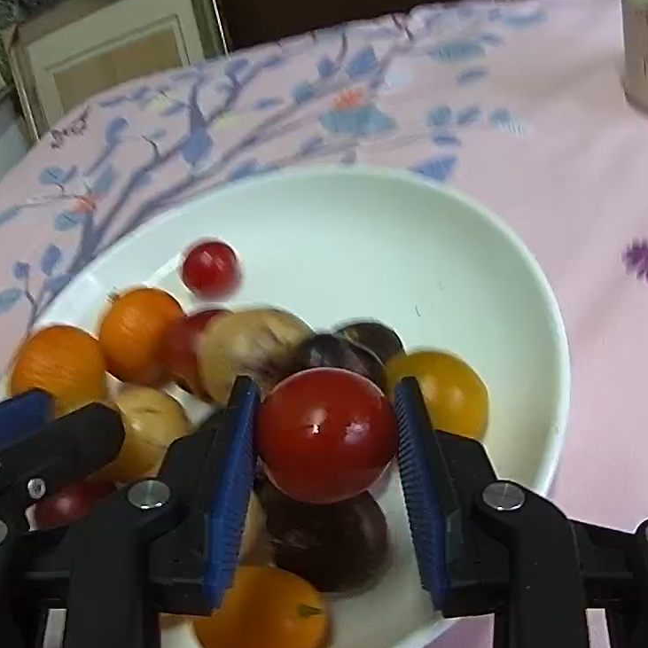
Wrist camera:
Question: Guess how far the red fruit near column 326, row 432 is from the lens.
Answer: 4.2 inches

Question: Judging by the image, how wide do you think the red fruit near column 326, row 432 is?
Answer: 1.2 inches

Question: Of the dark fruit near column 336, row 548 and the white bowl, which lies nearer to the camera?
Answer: The dark fruit

